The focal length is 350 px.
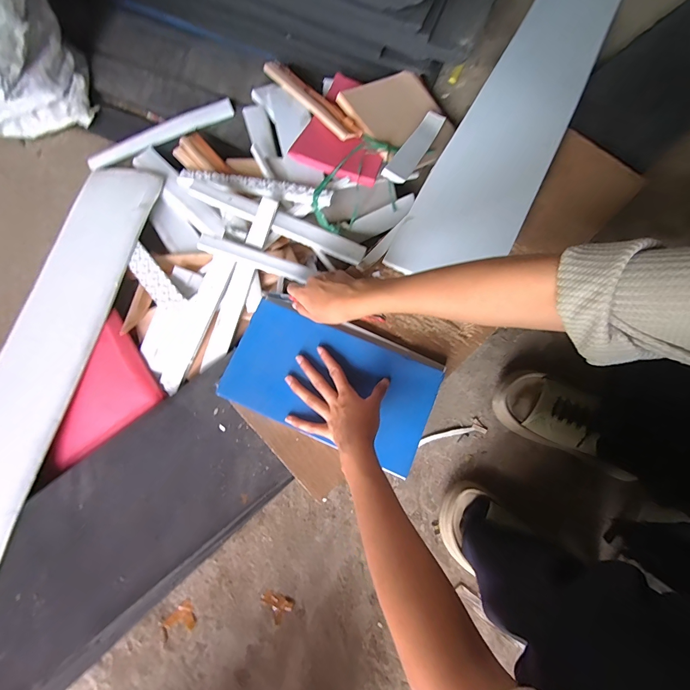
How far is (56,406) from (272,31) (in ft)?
2.560

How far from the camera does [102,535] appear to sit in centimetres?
46.3

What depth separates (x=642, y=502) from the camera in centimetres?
51.8

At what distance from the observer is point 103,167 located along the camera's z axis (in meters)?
0.642

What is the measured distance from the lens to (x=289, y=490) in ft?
1.770

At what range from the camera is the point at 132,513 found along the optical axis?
47.5 centimetres

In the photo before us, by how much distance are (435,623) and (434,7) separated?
75.6 centimetres

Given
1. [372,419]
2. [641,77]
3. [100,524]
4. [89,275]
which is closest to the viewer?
[372,419]

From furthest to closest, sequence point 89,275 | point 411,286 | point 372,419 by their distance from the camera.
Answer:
1. point 89,275
2. point 372,419
3. point 411,286

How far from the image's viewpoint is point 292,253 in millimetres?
567

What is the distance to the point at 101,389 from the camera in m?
0.521

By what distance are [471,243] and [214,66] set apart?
23.84 inches

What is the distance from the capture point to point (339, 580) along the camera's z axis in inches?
19.92

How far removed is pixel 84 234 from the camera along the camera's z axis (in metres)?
0.604

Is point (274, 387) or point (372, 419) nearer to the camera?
point (372, 419)

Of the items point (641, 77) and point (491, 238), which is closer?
point (491, 238)

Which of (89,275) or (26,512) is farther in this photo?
(89,275)

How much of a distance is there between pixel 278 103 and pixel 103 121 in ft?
1.188

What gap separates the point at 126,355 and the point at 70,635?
1.195ft

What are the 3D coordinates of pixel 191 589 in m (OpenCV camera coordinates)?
(-0.224, 0.358, 0.505)

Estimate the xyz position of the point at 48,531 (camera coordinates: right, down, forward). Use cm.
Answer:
(-40.2, 25.2, 46.9)

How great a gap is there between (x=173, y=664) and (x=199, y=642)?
4.2cm

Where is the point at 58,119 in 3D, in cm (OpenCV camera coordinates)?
(-55.5, -43.6, 66.9)
